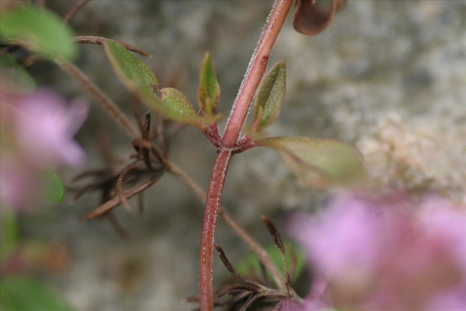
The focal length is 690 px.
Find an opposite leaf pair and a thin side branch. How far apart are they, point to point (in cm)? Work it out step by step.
Opposite leaf pair: pixel (266, 111), depth ≈ 4.1 cm
Thin side branch: pixel (233, 227), depth ≈ 5.0 cm
Difference in the image plane ≈ 0.8 cm
Depth difference = 5.0 − 4.1 = 0.9 cm
Straight-line distance = √(difference in the image plane² + depth difference²) = √(0.8² + 0.9²) = 1.2 cm
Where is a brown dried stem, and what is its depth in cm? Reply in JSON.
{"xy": [99, 97], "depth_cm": 5.0}
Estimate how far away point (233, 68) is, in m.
0.061
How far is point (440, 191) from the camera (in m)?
0.052
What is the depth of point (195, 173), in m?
0.065
